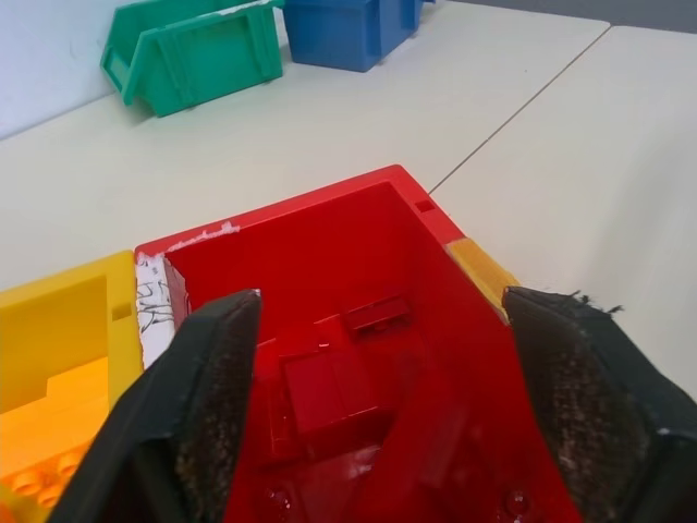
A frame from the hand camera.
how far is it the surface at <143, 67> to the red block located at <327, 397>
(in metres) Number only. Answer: 0.390
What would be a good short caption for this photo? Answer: Gripper reaching into a red bin
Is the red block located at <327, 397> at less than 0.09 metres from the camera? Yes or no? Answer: No.
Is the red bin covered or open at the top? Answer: Open at the top
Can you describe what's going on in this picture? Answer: Two dark gripper fingers are positioned over a red bin holding red blocks, next to a yellow bin with orange pieces, while a green bin and a blue bin sit farther back on a pale tabletop.
